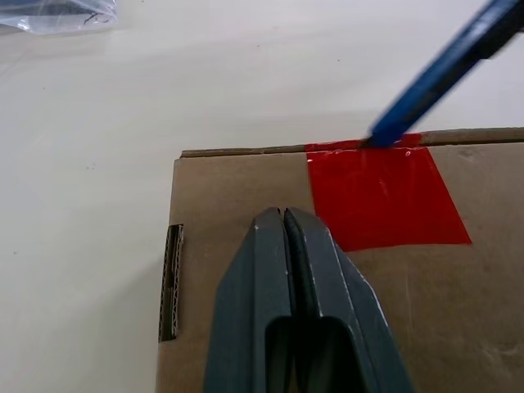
Is the red tape's width under 100 mm?
yes

Next, the distance between the box and the red tape. Roughly is fine.
~58 mm

How far into the scene is the box, counting from the camera? Roughly is fine.
~105 mm

